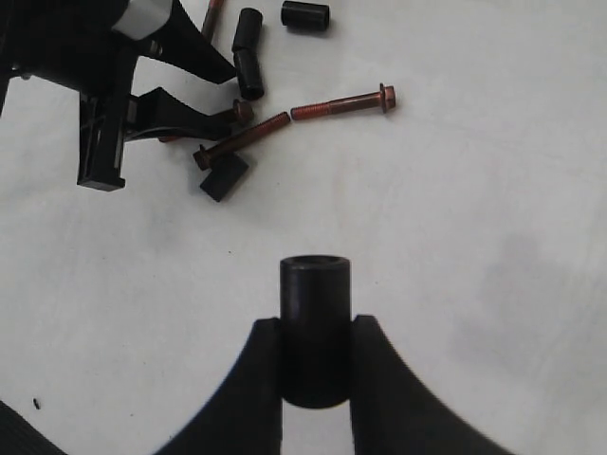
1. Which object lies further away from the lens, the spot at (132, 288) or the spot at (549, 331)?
the spot at (132, 288)
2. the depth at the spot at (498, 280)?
27.3 centimeters
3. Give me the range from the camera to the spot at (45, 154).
35.8 centimeters
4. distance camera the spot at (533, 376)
25.8 centimeters
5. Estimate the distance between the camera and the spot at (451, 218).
28.7 centimeters
